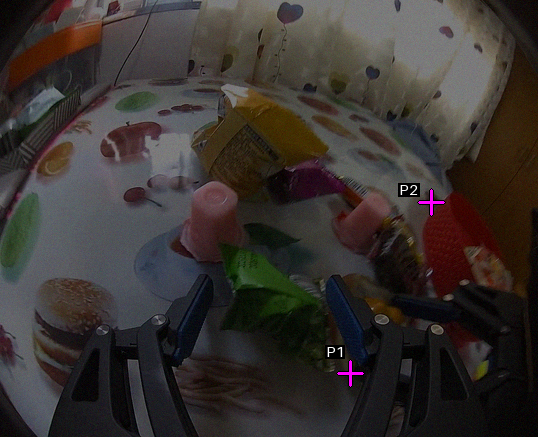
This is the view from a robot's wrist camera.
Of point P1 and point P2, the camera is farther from point P2.
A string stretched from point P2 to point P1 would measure thirty-two centimetres.
